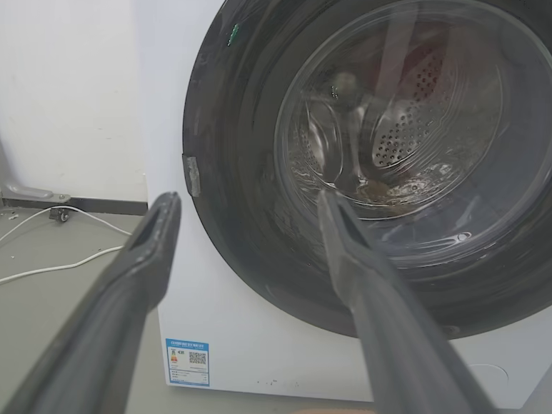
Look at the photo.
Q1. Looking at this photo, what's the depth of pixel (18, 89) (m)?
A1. About 0.975 metres

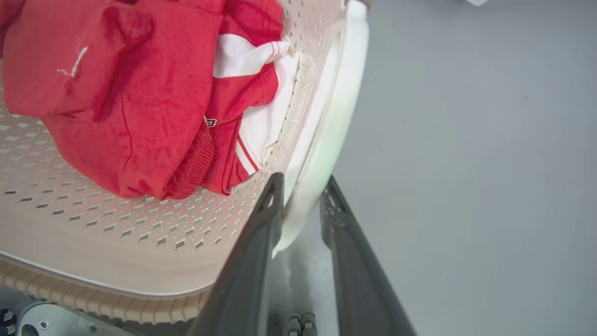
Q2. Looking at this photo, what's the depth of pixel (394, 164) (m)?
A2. About 0.369 metres

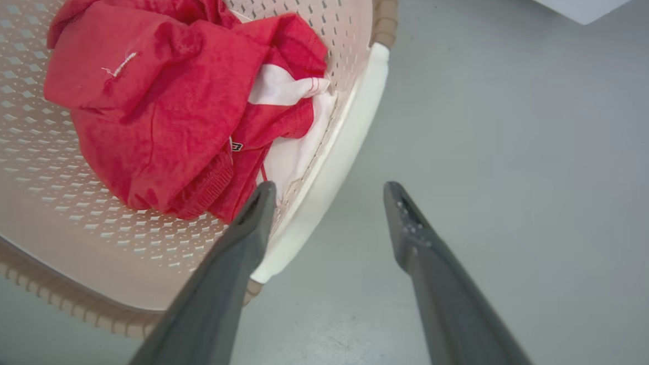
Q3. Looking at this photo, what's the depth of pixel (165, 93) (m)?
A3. About 0.237 metres

